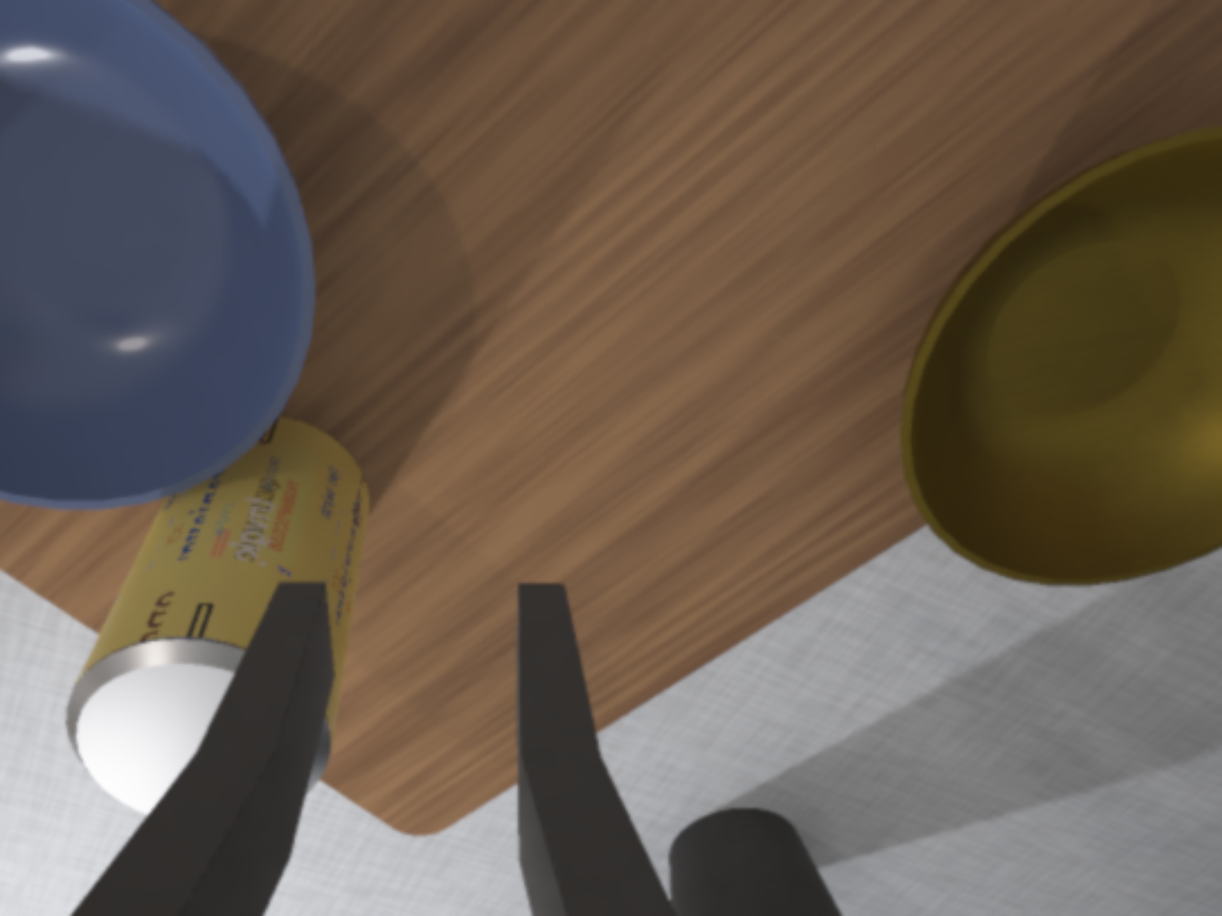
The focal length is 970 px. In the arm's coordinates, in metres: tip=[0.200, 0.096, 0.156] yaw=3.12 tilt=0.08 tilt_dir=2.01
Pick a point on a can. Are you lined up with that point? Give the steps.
Can: pixel (217, 604)
Going straight down, the gripper lands at: (449, 197)
Offset right in the picture ≈ -0.057 m
Offset up in the picture ≈ -0.071 m
Picture right, in the arm's axes = (cos(yaw), sin(yaw)) = (cos(3.12), sin(3.12)) = (-1.000, 0.022)
Picture up, in the arm's axes = (-sin(yaw), cos(yaw)) = (-0.022, -1.000)
Move = offset right × picture right + offset up × picture up = -0.057 × (-1.000, 0.022) + (-0.071) × (-0.022, -1.000) = (0.059, 0.070) m
New position = tip + move = (0.200, 0.096) + (0.059, 0.070) = (0.259, 0.166) m
Distance to move = √(0.059² + 0.070²) = 0.092 m
Lined up (within 0.02 m)? 0.092 ≥ 0.02, so no
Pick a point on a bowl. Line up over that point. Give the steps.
Bowl: pixel (34, 230)
Going straight down, the gripper lands at: (449, 197)
Offset right in the picture ≈ -0.124 m
Offset up in the picture ≈ -0.010 m
Picture right, in the arm's axes = (cos(yaw), sin(yaw)) = (cos(3.12), sin(3.12)) = (-1.000, 0.022)
Picture up, in the arm's axes = (-sin(yaw), cos(yaw)) = (-0.022, -1.000)
Move = offset right × picture right + offset up × picture up = -0.124 × (-1.000, 0.022) + (-0.010) × (-0.022, -1.000) = (0.124, 0.007) m
New position = tip + move = (0.200, 0.096) + (0.124, 0.007) = (0.324, 0.103) m
Distance to move = √(0.124² + 0.007²) = 0.124 m
Lined up already (within 0.02 m)? 0.124 ≥ 0.02, so no
